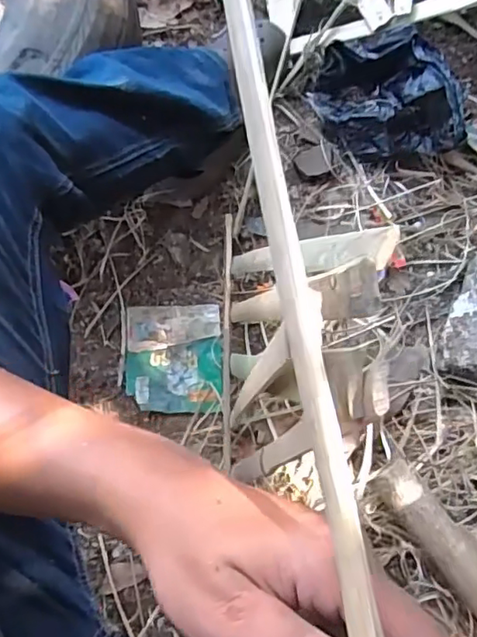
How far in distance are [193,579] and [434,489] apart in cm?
50.5

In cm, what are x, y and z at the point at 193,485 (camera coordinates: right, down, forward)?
(-1.8, 6.7, 22.9)

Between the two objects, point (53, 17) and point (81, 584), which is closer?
point (81, 584)

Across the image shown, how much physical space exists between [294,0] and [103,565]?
840 millimetres

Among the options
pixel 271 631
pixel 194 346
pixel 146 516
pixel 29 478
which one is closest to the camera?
pixel 271 631

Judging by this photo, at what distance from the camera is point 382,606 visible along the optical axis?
0.580 feet

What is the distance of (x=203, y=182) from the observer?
0.773m

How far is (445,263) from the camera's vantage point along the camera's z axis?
742 millimetres

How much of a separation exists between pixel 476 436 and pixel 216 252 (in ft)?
1.285

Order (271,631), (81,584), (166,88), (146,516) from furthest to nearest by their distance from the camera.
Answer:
(166,88) > (81,584) > (146,516) > (271,631)

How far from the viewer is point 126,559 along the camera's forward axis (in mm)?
642

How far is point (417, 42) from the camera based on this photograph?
2.394ft

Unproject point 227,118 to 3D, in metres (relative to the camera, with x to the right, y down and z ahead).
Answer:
(-0.013, -0.248, 0.701)

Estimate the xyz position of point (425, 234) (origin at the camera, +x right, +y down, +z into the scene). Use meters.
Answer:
(0.251, -0.113, 0.747)

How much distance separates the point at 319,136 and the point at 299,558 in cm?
70.0

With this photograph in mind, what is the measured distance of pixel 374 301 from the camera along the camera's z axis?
0.731 feet

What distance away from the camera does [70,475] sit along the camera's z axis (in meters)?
0.241

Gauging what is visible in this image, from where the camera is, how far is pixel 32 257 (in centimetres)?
45.2

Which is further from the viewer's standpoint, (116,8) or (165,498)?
(116,8)

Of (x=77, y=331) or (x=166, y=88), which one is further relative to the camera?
(x=77, y=331)

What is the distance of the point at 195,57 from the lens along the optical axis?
702 millimetres

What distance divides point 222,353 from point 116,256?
192 mm

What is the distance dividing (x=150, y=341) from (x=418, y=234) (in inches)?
14.92
